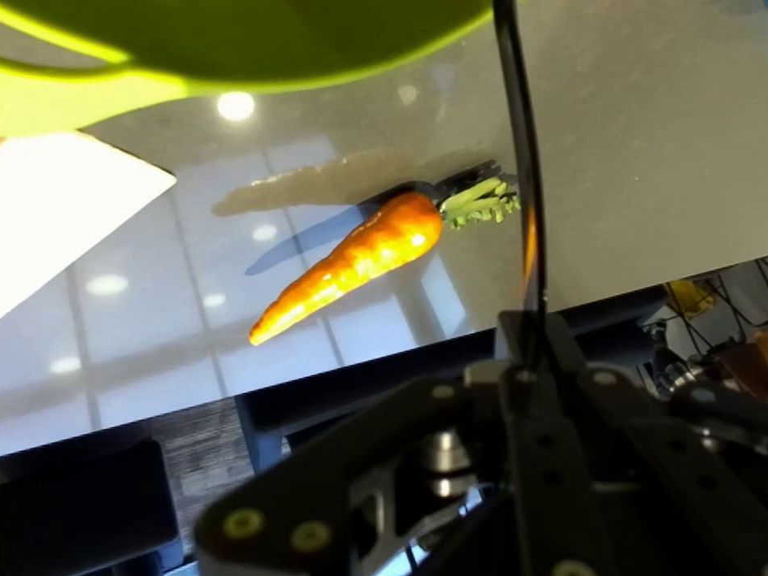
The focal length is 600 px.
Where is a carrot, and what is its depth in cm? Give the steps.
Pixel: (396, 236)
Opposite edges: (251, 343), (434, 206)
Size in the image = √((434 − 251)² + (343 − 206)²) = 229 px
Physical size ≈ 14.1 cm
Distance = focal length × physical size / size in the image = 600 × 14.1 / 229 = 36.9 cm
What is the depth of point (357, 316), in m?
0.523
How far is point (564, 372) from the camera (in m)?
0.136
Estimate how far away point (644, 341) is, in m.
2.371
